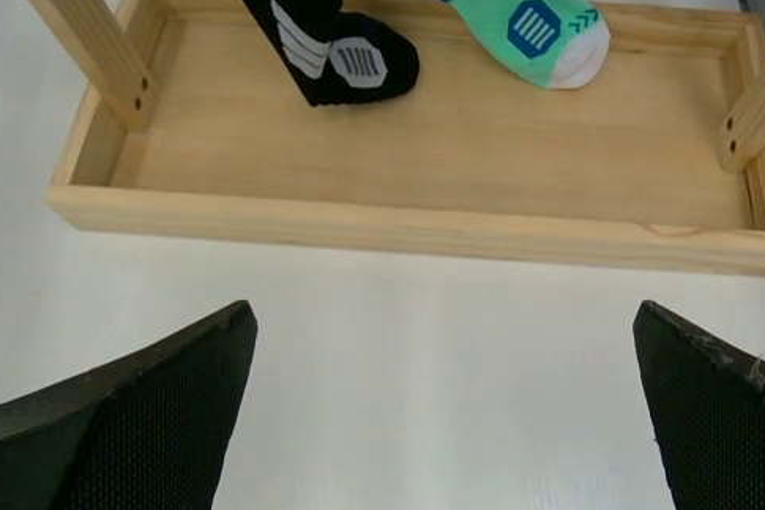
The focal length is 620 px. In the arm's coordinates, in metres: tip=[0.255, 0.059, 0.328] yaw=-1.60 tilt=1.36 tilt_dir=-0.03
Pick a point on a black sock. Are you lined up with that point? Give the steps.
Black sock: at (343, 57)
Where the gripper would land, going straight down: (435, 472)
Gap right in the picture ≈ -0.083 m
Gap up in the picture ≈ 0.314 m
Picture right, in the arm's axes = (cos(yaw), sin(yaw)) = (cos(-1.60), sin(-1.60)) = (-0.029, -1.000)
Picture up, in the arm's axes = (-sin(yaw), cos(yaw)) = (1.000, -0.029)
Move = gap right × picture right + gap up × picture up = -0.083 × (-0.029, -1.000) + 0.314 × (1.000, -0.029) = (0.316, 0.074) m
Goal = tip + move = (0.255, 0.059) + (0.316, 0.074) = (0.571, 0.133) m
Distance to move = √(0.316² + 0.074²) = 0.325 m
Lined up (within 0.02 m)? 0.325 ≥ 0.02, so no
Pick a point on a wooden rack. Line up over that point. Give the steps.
Wooden rack: at (655, 168)
Where the gripper would land, going straight down: (435, 472)
Gap right in the picture ≈ 0.186 m
Gap up in the picture ≈ 0.248 m
Picture right, in the arm's axes = (cos(yaw), sin(yaw)) = (cos(-1.60), sin(-1.60)) = (-0.029, -1.000)
Picture up, in the arm's axes = (-sin(yaw), cos(yaw)) = (1.000, -0.029)
Move = gap right × picture right + gap up × picture up = 0.186 × (-0.029, -1.000) + 0.248 × (1.000, -0.029) = (0.243, -0.193) m
Goal = tip + move = (0.255, 0.059) + (0.243, -0.193) = (0.498, -0.134) m
Distance to move = √(0.243² + (-0.193)²) = 0.310 m
Lined up before the move (within 0.02 m)? 0.310 ≥ 0.02, so no
